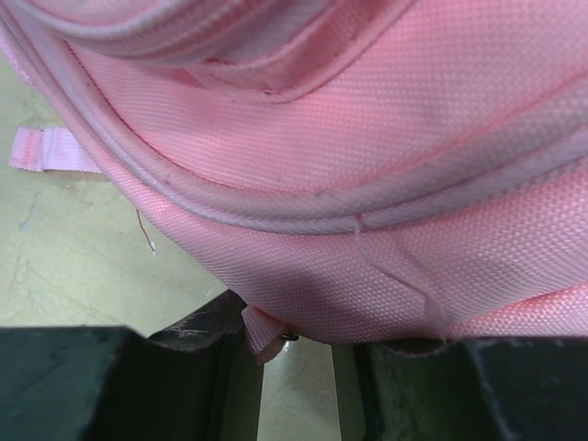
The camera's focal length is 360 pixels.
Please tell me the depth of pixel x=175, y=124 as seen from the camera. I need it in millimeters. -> 76 millimeters.
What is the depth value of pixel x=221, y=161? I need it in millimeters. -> 72 millimeters.
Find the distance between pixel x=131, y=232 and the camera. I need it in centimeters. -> Somewhere near 20.1 centimeters.
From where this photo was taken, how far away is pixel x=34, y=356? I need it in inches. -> Depth: 1.3 inches.
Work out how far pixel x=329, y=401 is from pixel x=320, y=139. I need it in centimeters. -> The distance is about 14.1 centimeters.
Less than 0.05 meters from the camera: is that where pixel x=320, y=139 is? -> Nope.
